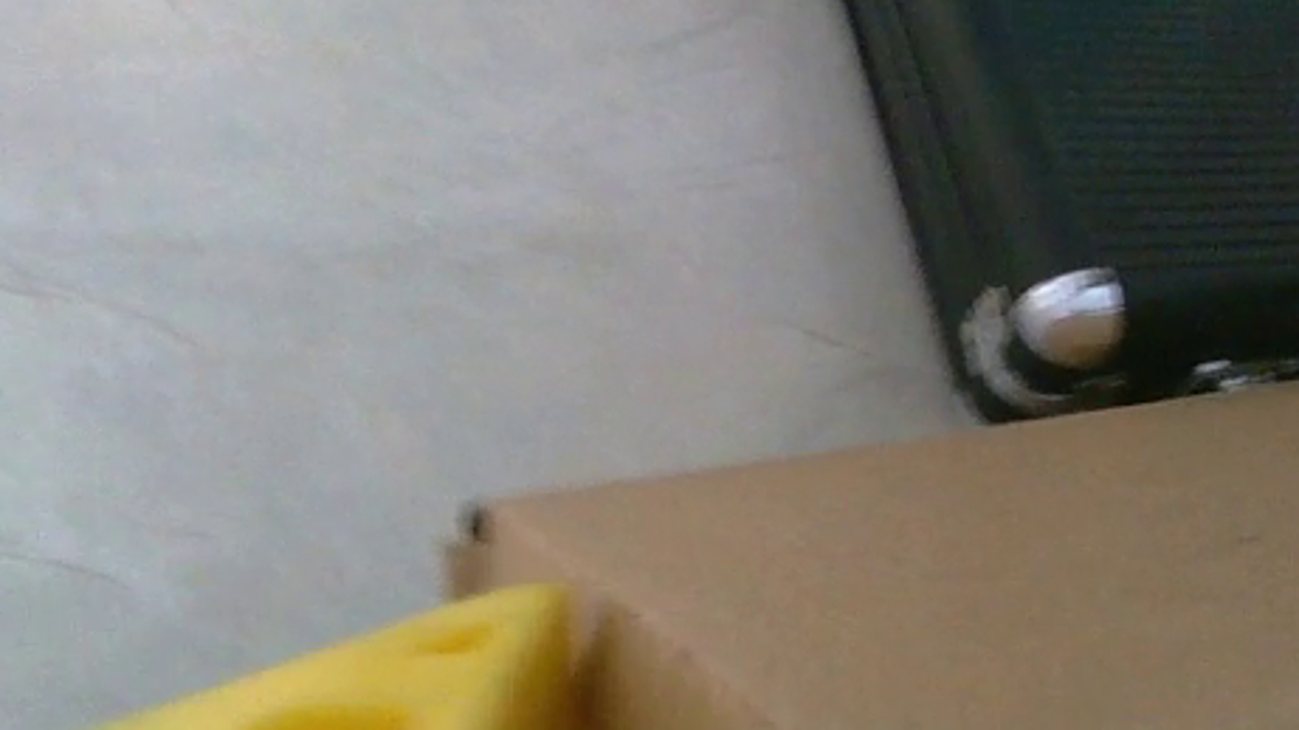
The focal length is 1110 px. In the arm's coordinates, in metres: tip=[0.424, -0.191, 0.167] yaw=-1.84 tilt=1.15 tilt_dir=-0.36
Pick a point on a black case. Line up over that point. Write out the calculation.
Black case: at (1269, 83)
Going straight down, the gripper lands: below the picture
Gap right in the picture ≈ 0.133 m
Gap up in the picture ≈ 0.167 m
Picture right, in the arm's axes = (cos(yaw), sin(yaw)) = (cos(-1.84), sin(-1.84)) = (-0.266, -0.964)
Picture up, in the arm's axes = (-sin(yaw), cos(yaw)) = (0.964, -0.266)
Move = gap right × picture right + gap up × picture up = 0.133 × (-0.266, -0.964) + 0.167 × (0.964, -0.266) = (0.126, -0.173) m
Target = tip + move = (0.424, -0.191) + (0.126, -0.173) = (0.550, -0.364) m
Distance to move = √(0.126² + (-0.173)²) = 0.214 m
Lined up already (within 0.02 m)? 0.214 ≥ 0.02, so no
